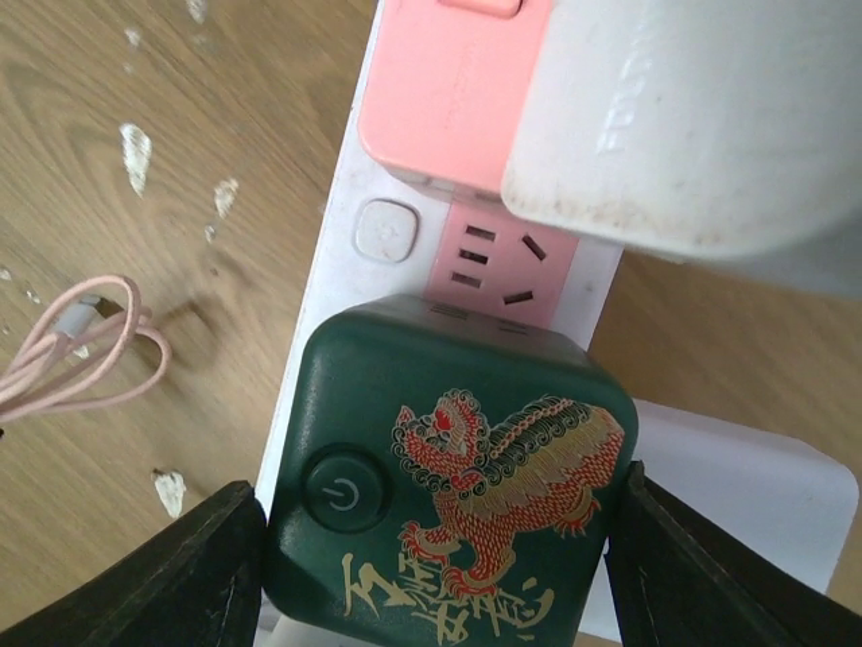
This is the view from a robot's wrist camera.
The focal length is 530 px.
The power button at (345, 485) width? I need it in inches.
0.5 inches
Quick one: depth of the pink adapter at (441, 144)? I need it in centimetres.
8.8 centimetres
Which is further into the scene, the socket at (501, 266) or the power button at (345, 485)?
the socket
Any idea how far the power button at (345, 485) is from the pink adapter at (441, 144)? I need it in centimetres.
5.8 centimetres
